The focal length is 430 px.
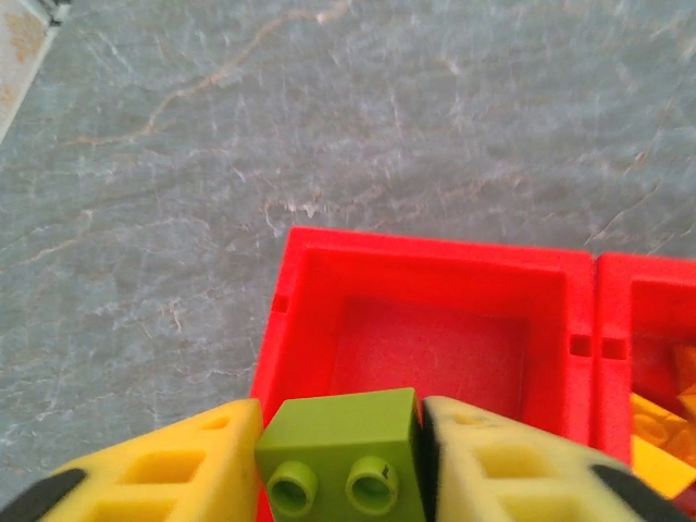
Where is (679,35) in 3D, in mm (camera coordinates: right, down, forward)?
(205, -138, 259)

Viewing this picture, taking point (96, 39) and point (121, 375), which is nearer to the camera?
point (121, 375)

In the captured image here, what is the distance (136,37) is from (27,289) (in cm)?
23.4

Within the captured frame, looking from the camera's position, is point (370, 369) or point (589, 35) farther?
point (589, 35)

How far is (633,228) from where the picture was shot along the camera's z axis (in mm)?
228

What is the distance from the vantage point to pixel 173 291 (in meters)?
0.281

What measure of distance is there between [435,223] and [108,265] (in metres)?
0.227

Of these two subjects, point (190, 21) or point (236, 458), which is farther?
point (190, 21)

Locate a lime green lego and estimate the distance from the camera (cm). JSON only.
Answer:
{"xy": [339, 450], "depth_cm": 7.8}

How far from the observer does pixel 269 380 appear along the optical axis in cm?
16.5

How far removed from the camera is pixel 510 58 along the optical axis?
28.1cm

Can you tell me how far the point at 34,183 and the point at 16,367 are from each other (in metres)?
0.149

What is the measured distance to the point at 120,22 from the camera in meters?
0.388

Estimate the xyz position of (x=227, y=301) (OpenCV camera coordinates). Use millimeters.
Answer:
(-72, 25, 269)

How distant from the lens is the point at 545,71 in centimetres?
27.2

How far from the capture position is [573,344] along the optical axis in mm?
146

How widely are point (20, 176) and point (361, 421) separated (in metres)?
0.393

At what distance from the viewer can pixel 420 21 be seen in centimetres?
30.9
